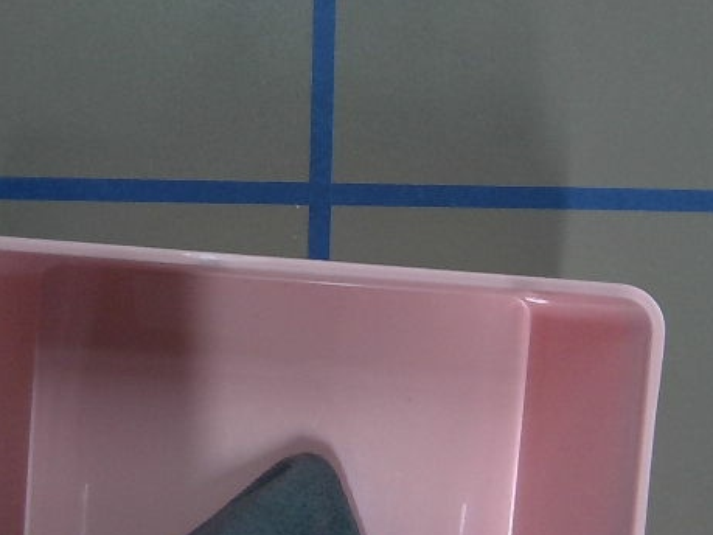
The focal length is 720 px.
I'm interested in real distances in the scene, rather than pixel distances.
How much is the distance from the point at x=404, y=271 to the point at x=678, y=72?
About 19 cm.
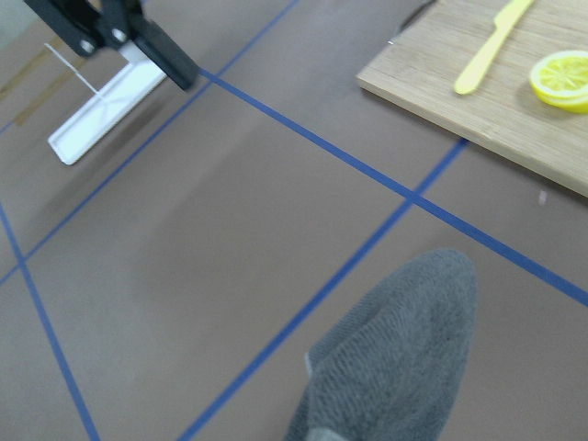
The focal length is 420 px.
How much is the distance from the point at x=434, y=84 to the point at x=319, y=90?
About 15 cm.
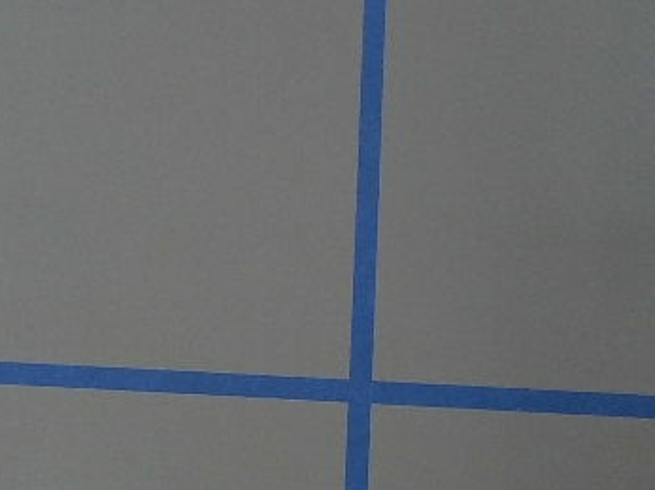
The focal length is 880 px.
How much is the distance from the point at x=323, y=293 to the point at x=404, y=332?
About 4 cm.
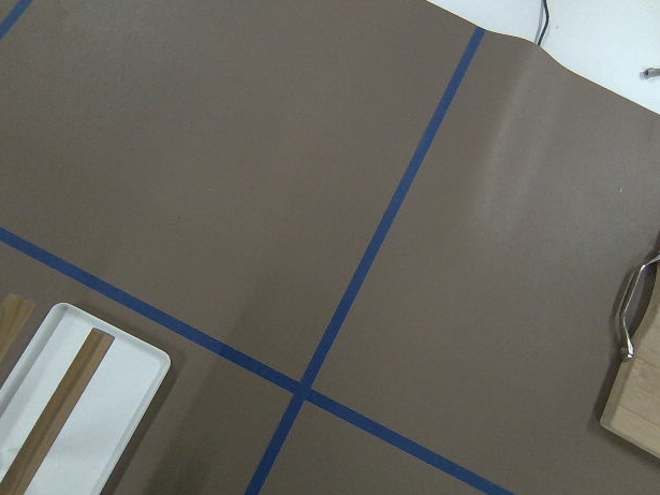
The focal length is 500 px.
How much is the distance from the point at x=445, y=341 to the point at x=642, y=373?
About 17 cm.
